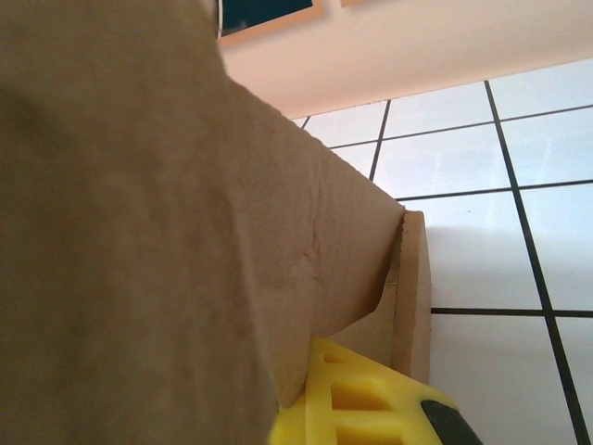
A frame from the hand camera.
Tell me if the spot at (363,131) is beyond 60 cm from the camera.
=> No.
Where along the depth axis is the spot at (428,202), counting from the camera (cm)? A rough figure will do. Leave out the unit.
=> 26
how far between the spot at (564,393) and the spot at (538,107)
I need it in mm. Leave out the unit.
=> 253
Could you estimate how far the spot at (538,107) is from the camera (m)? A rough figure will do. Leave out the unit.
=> 0.30
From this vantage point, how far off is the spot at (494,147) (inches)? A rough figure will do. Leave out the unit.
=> 11
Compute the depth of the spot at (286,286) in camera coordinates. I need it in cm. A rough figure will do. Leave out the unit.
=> 7
